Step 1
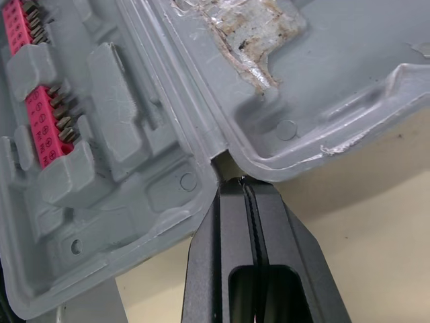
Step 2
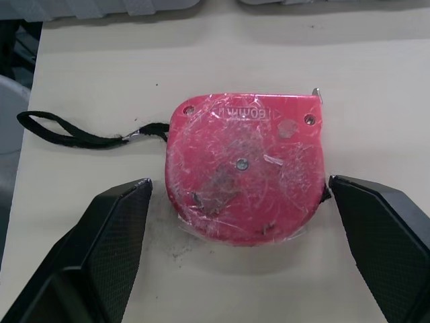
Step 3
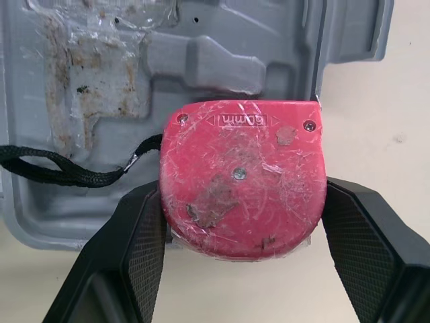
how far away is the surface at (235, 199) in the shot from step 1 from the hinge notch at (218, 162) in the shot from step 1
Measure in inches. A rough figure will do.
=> 1 inch
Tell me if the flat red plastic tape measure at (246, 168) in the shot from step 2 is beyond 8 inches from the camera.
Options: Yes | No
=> No
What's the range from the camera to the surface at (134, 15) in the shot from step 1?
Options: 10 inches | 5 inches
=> 5 inches
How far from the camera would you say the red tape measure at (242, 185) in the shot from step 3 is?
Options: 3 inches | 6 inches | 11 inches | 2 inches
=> 3 inches
